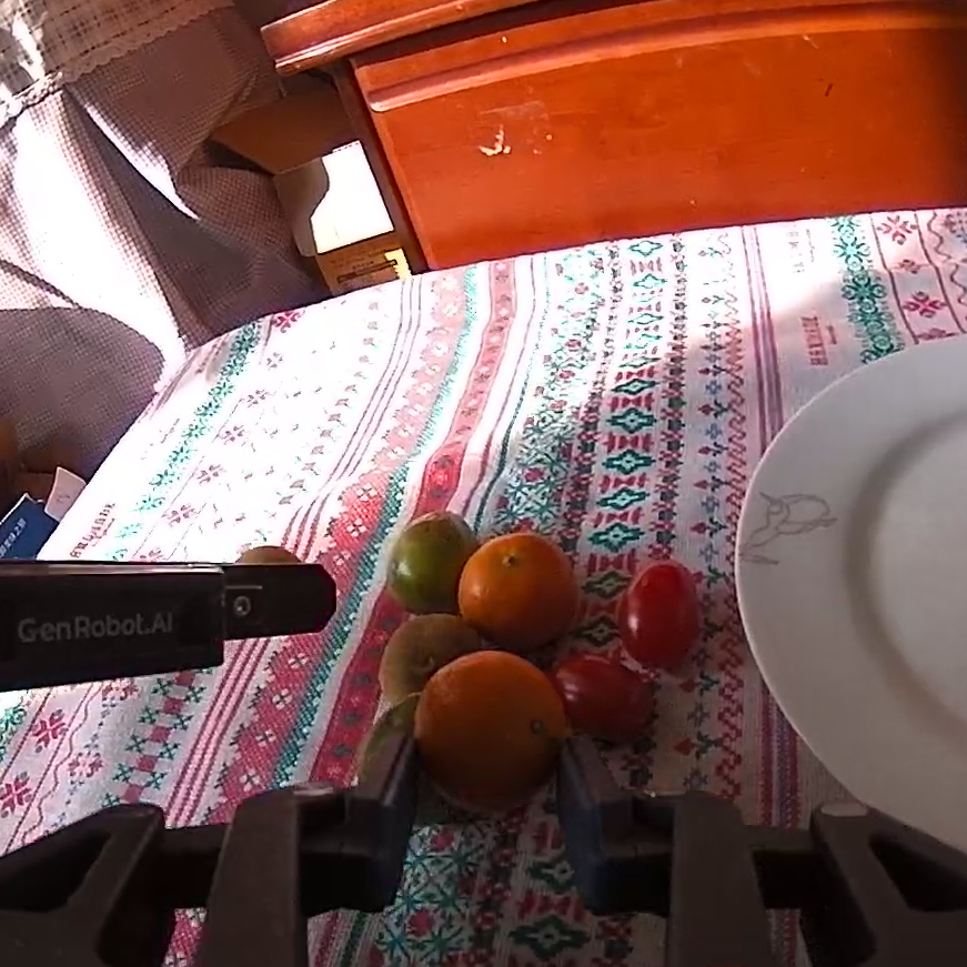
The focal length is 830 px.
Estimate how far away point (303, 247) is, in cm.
57.2
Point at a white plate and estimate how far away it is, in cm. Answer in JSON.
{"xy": [880, 590], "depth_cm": 19.9}
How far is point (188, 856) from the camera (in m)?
0.085
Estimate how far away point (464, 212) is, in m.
0.401
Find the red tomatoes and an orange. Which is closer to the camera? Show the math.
Red tomatoes: pixel (657, 613), depth ~ 20.7 cm
Orange: pixel (490, 727), depth ~ 13.4 cm
Comparison: 13.4 < 20.7
Closer to the camera: orange
